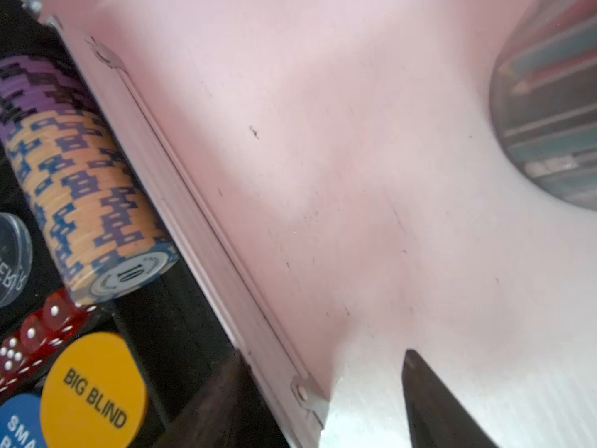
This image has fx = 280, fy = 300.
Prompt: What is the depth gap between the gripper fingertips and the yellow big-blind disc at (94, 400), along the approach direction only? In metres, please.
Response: 0.011

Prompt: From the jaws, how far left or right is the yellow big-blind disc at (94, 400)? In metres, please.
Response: 0.101 to the left

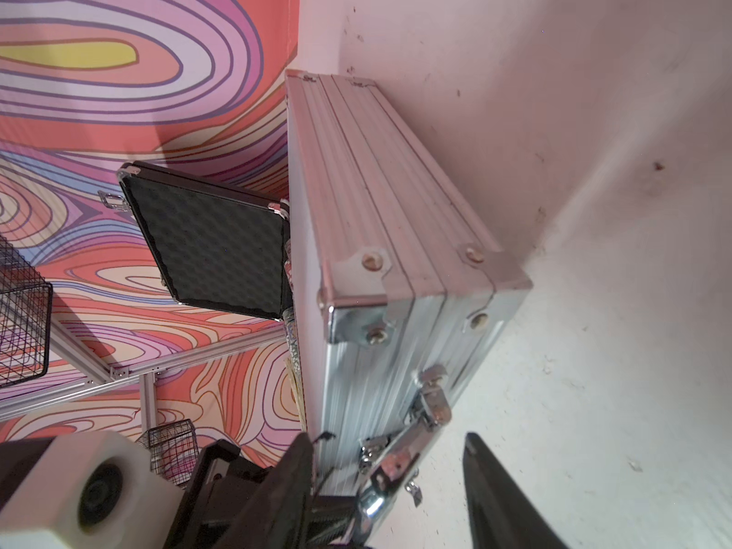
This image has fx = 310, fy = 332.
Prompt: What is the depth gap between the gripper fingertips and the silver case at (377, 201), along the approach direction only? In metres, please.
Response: 0.050

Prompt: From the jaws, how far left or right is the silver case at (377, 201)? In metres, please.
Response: 0.005 to the left

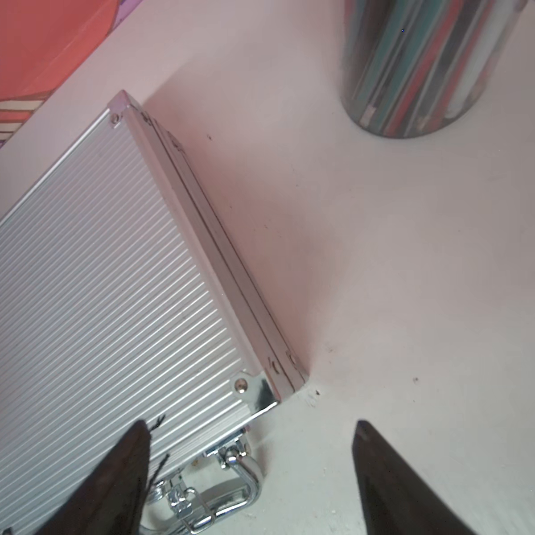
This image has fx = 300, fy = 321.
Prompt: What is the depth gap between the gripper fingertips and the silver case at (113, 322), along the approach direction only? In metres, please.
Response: 0.088

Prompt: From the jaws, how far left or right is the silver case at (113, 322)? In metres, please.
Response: 0.086 to the left

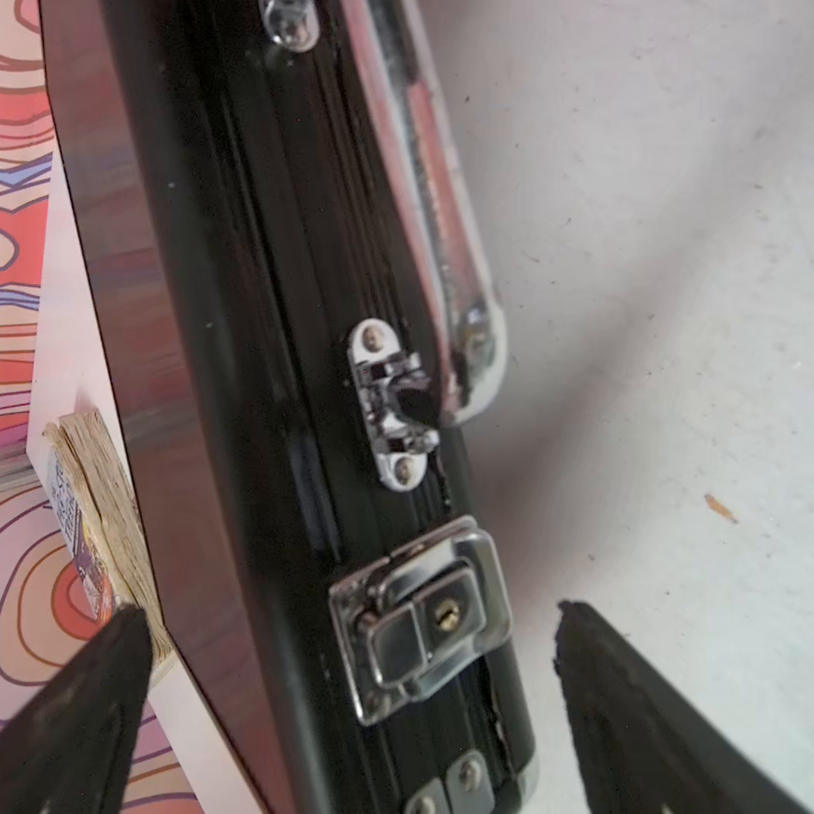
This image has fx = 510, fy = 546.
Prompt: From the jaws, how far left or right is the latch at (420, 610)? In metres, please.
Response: 0.014 to the right

